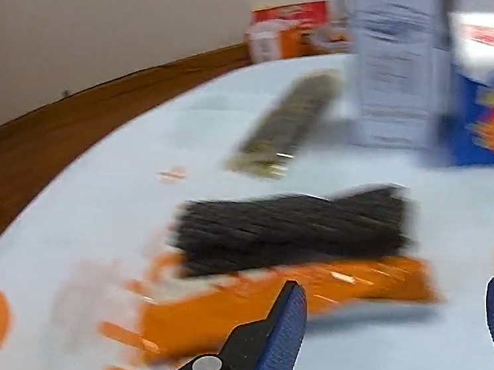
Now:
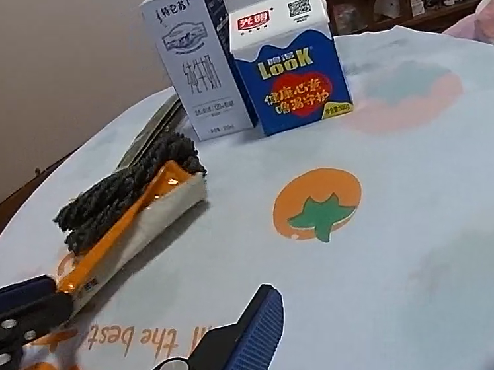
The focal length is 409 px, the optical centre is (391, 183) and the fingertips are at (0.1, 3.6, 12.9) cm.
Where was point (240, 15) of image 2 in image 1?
[467, 21]
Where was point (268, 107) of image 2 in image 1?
[466, 134]
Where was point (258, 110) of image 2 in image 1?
[457, 135]
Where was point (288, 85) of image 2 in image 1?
out of view
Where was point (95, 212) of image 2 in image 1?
[257, 246]
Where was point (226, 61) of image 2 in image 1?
[437, 68]
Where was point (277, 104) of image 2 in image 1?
[477, 135]
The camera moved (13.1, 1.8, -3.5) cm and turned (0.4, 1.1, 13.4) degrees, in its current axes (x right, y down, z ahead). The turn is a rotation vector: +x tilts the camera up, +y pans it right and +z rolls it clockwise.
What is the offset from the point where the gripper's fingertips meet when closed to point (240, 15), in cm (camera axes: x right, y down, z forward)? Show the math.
Match in image 1: (467, 21)
Lens distortion: too large to triangulate
Depth by eye ≈ 26.7 cm
Right of the camera ≈ -11.1 cm
Down from the camera ≈ -12.3 cm
Offset = (right, down, depth) - fingertips = (-11.1, -12.3, 26.7) - (0.1, 3.6, 12.9) = (-11.2, -15.9, 13.8) cm
Is that point where the fingertips would close? no
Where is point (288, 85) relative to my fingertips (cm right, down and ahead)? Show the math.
Match in image 1: out of view, so can't triangulate
Depth by eye ≈ 28.5 cm
Right of the camera ≈ -7.5 cm
Down from the camera ≈ -7.1 cm
Offset = (right, down, depth) - fingertips = (-7.5, -7.1, 28.5) - (0.1, 3.6, 12.9) = (-7.6, -10.7, 15.6) cm
Is that point where the fingertips would close? no
